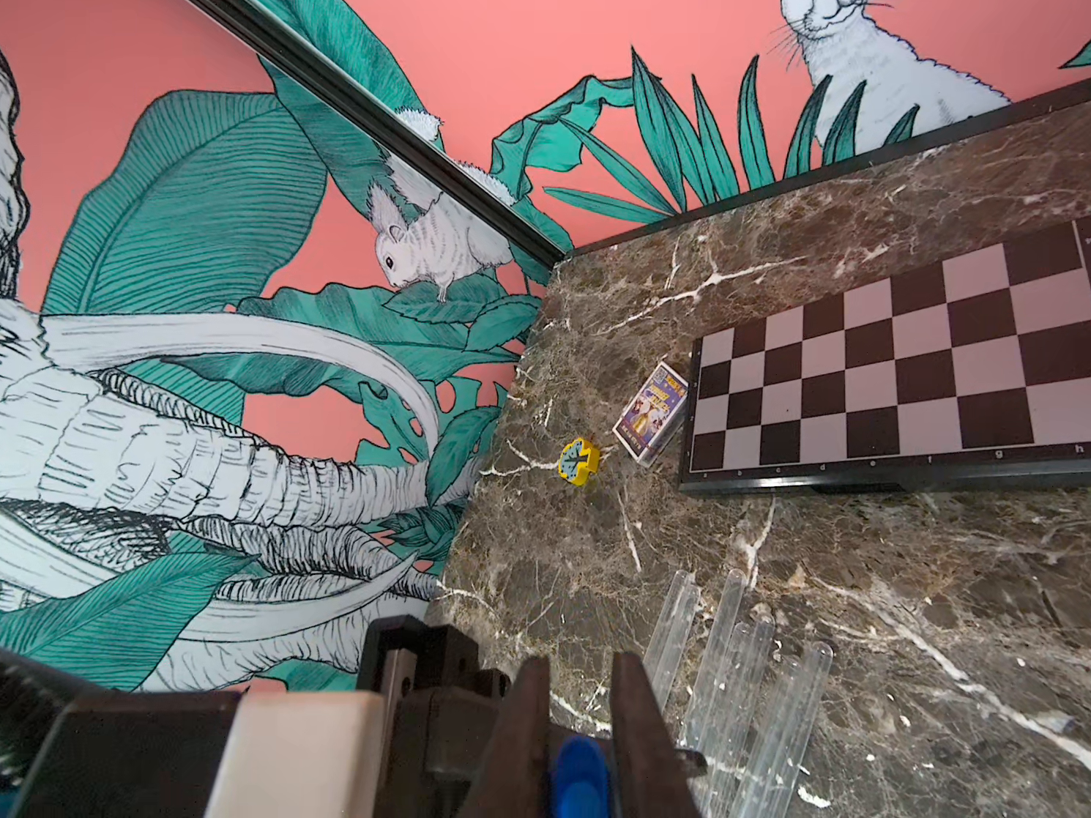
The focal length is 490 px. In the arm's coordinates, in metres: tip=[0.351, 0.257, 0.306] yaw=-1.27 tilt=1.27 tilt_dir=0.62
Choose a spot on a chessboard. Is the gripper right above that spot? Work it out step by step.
Chessboard: pixel (969, 373)
Spot straight below the gripper: (986, 763)
Gap right in the image ≈ 0.077 m (measured parallel to the ground, though from here the point appears left of the landing spot)
Gap up in the image ≈ 0.176 m
Image right, in the arm's axes = (cos(yaw), sin(yaw)) = (cos(-1.27), sin(-1.27)) = (0.296, -0.955)
Image up, in the arm's axes = (-sin(yaw), cos(yaw)) = (0.955, 0.296)
Move = gap right × image right + gap up × image up = 0.077 × (0.296, -0.955) + 0.176 × (0.955, 0.296) = (0.191, -0.021) m
New position = tip + move = (0.351, 0.257) + (0.191, -0.021) = (0.542, 0.236) m
Length of the move = √(0.191² + (-0.021)²) = 0.192 m
Lined up (within 0.02 m)? 0.192 ≥ 0.02, so no
